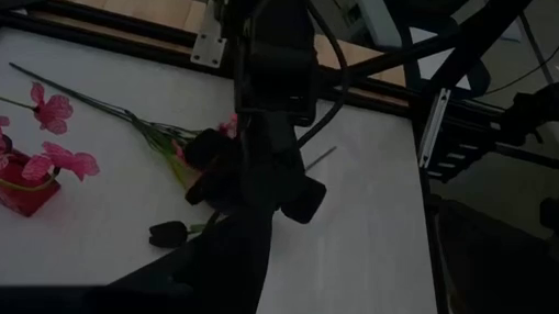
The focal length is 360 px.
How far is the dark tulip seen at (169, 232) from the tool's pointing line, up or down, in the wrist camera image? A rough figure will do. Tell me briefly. Should be 0.19m down.
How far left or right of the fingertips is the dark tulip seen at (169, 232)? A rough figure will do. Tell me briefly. 0.21m to the left or so.
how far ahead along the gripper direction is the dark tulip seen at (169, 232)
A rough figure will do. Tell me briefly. 0.29m more.
